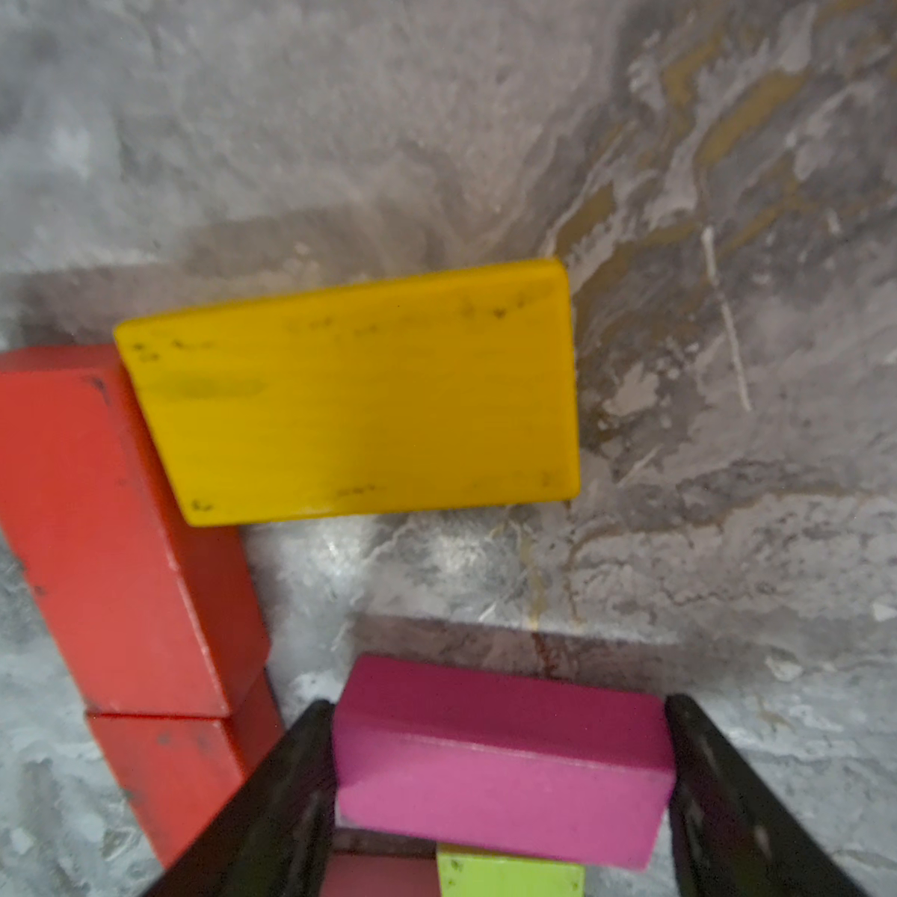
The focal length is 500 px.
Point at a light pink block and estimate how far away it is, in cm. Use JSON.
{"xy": [510, 764], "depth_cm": 8.5}
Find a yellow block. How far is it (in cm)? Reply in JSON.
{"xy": [385, 397], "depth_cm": 6.5}
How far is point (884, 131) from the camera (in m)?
0.063
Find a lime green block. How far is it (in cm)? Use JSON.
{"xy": [469, 864], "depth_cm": 10.0}
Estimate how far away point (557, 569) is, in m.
0.091
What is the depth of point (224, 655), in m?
0.088
